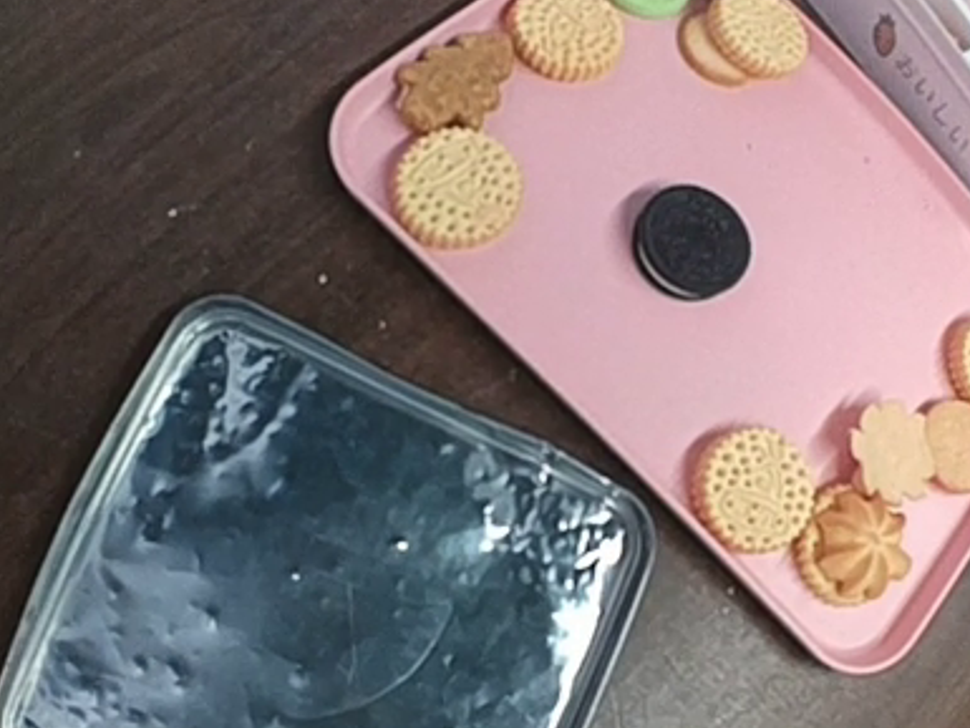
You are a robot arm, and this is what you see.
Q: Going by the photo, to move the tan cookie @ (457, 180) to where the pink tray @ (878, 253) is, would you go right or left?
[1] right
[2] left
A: 1
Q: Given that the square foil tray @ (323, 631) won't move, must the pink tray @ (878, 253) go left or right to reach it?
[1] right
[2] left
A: 2
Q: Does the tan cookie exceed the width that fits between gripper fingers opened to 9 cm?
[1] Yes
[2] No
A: 2
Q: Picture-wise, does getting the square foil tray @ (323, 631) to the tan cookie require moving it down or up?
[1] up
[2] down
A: 1
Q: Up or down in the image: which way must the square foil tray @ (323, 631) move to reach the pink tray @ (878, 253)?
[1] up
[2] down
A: 1
